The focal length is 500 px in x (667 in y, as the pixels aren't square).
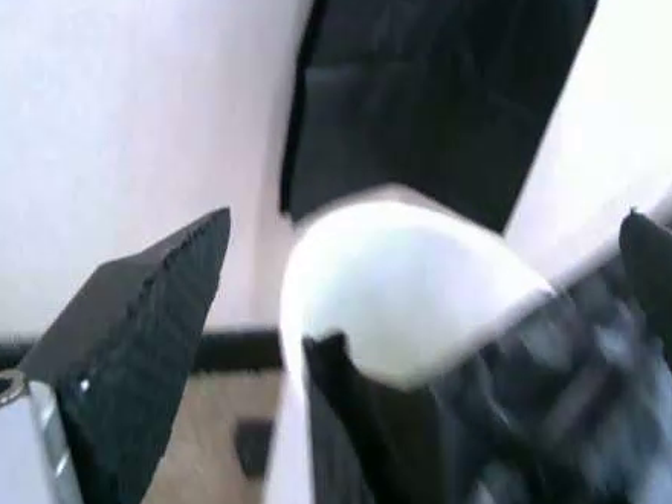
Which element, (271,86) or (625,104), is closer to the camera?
(271,86)

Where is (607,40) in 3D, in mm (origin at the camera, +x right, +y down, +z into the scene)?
(336, -196, 570)

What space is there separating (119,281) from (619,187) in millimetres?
789

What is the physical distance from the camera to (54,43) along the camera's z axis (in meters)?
0.40

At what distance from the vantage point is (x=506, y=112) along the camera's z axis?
0.51 meters

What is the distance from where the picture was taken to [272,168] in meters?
0.52

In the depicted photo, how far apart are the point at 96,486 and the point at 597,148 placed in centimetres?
72.2

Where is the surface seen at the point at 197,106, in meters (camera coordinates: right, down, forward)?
(-0.123, -0.099, 0.458)

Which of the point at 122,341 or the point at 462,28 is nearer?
the point at 122,341

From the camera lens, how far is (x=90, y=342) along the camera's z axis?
0.08 m

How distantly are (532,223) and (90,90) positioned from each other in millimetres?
556

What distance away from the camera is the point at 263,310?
60.5 centimetres

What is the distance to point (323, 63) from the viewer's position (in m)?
0.41

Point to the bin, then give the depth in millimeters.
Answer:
[387,277], 438 millimeters

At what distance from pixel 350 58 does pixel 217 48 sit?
0.383 ft

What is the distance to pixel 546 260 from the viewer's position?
73.9 cm

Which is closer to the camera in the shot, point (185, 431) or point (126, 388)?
point (126, 388)

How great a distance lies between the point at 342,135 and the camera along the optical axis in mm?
467
